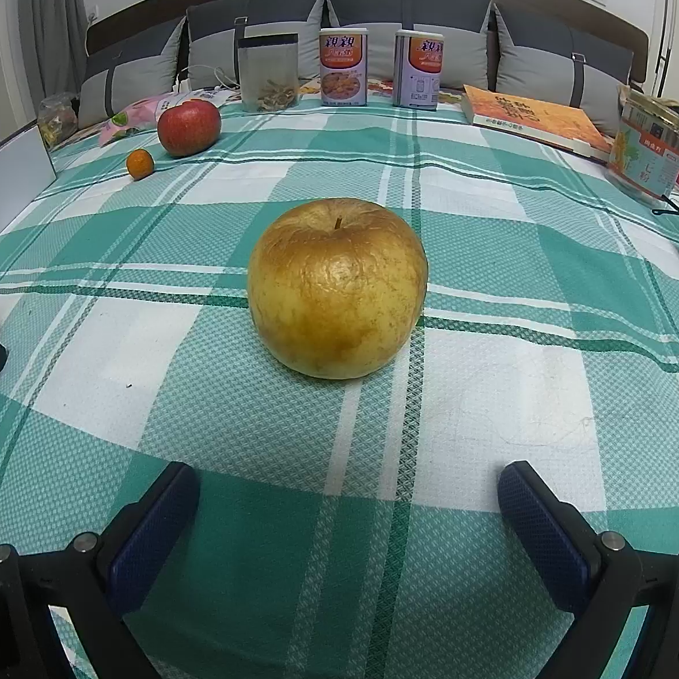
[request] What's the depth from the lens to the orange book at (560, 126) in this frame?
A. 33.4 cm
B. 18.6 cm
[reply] A.
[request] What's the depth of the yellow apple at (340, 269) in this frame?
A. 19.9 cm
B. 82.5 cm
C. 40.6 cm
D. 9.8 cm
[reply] D.
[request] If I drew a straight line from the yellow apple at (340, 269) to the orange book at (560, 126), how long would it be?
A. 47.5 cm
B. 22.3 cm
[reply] A.
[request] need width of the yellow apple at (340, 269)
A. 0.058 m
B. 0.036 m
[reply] A.
